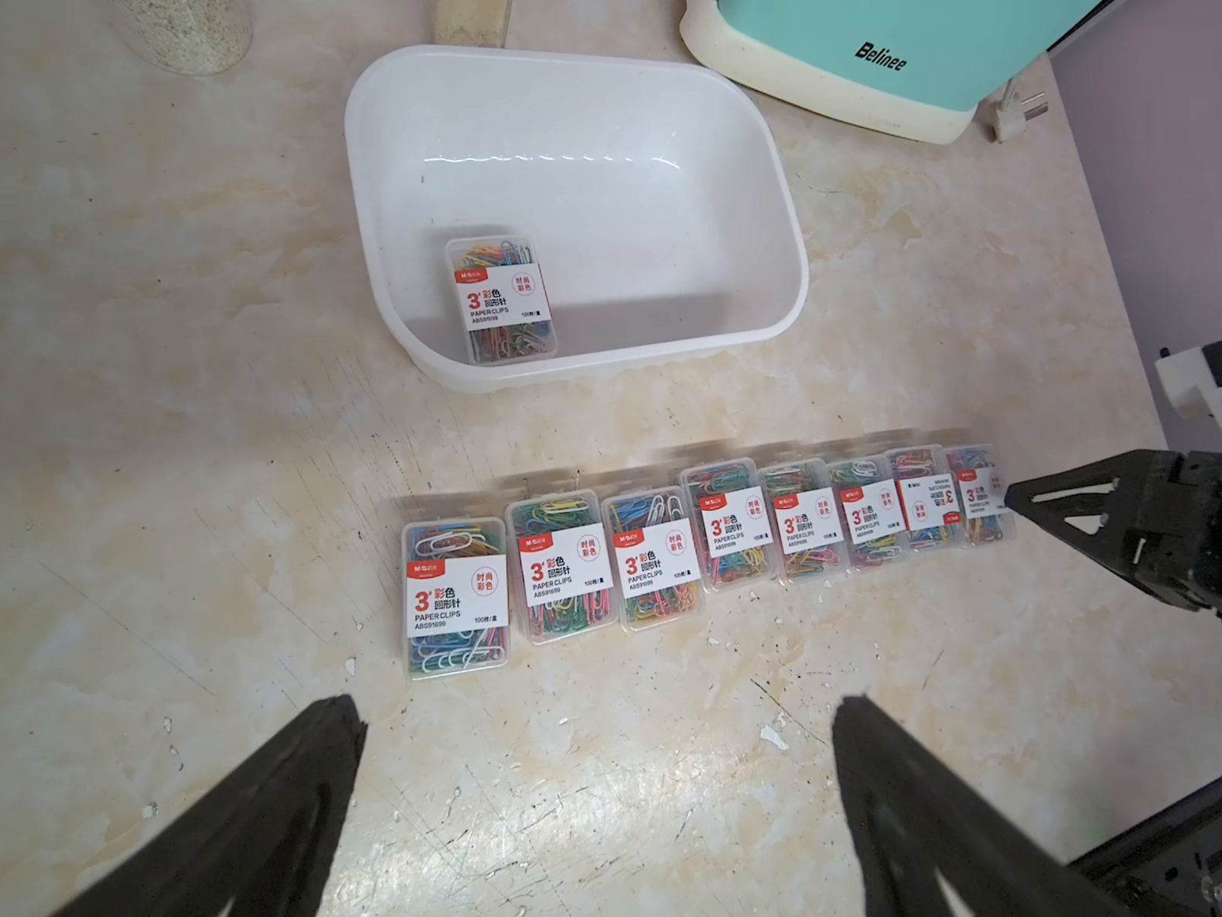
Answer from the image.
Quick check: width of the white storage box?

Around 16.8 cm, I'd say.

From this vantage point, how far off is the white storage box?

It's roughly 31.2 cm from the lens.

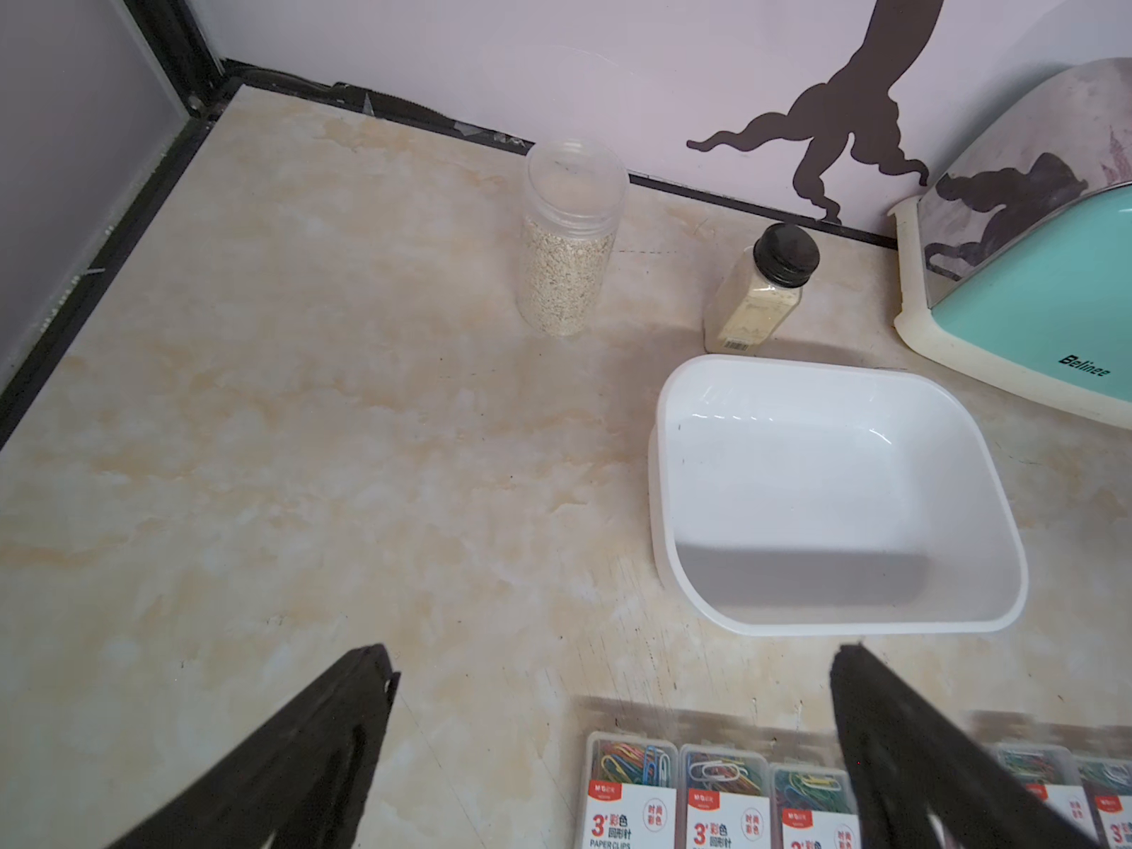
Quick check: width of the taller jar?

Around 5.9 cm, I'd say.

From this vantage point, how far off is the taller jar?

It's roughly 29.1 cm from the lens.

